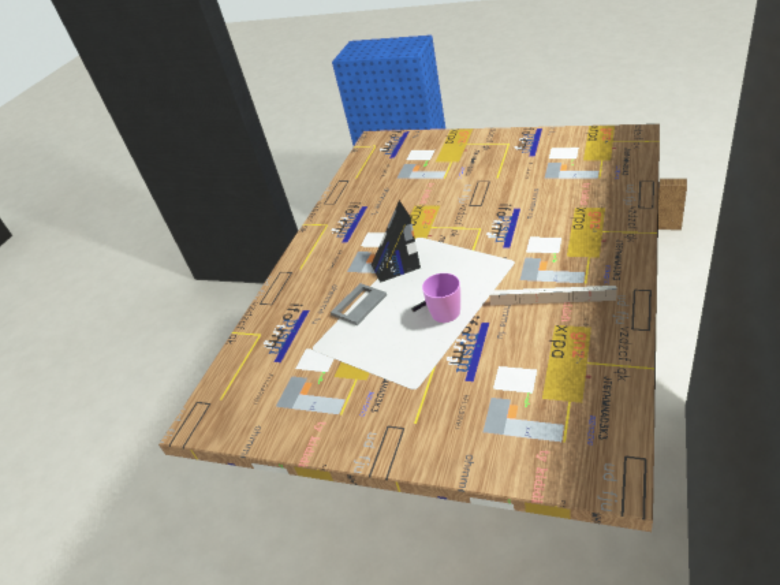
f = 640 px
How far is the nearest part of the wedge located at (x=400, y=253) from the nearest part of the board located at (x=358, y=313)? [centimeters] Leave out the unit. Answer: 2.2
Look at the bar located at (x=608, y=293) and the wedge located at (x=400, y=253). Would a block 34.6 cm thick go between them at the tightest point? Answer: No.
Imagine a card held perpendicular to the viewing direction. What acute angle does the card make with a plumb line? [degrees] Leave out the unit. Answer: 39
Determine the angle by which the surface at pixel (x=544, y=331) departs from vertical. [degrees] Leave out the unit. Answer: 90
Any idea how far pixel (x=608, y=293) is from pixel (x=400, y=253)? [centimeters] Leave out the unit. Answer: 35.4
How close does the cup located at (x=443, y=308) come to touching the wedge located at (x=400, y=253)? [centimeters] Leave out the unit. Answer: 10.2
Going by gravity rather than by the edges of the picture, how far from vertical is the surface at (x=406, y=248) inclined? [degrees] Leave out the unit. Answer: 0
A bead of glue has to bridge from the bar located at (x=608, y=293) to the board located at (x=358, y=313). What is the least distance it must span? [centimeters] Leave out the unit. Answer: 18.1
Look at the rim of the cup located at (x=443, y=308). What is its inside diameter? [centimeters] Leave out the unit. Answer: 5.8
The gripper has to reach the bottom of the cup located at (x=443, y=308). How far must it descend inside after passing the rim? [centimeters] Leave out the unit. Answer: 5.2
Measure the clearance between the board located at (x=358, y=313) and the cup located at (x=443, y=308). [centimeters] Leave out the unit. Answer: 9.2
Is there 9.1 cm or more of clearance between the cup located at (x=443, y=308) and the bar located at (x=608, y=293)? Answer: No.
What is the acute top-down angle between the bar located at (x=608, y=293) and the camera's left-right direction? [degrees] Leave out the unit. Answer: 9
